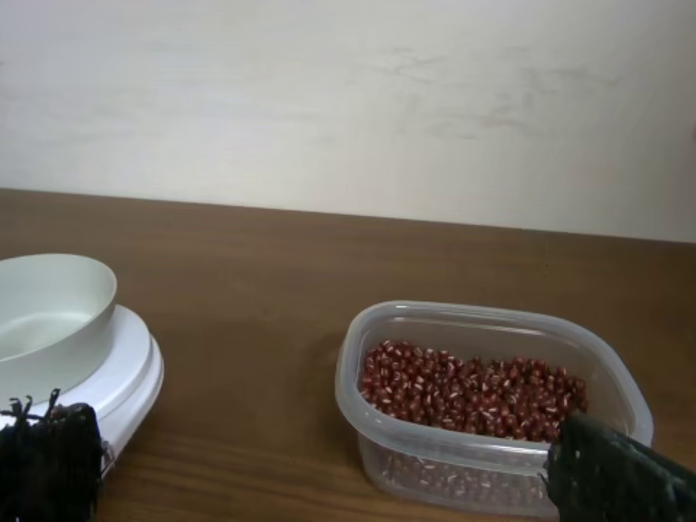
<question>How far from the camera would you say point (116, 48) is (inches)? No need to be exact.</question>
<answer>Close to 22 in.</answer>
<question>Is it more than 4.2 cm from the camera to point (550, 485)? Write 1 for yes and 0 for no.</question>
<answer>1</answer>
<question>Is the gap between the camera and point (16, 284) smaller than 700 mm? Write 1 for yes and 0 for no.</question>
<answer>1</answer>
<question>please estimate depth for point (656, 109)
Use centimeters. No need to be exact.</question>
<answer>That's 53 cm.</answer>
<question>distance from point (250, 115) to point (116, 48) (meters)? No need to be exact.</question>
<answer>Close to 0.18 m.</answer>
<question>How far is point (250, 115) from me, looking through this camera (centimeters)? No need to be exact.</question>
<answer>It's about 59 cm away.</answer>
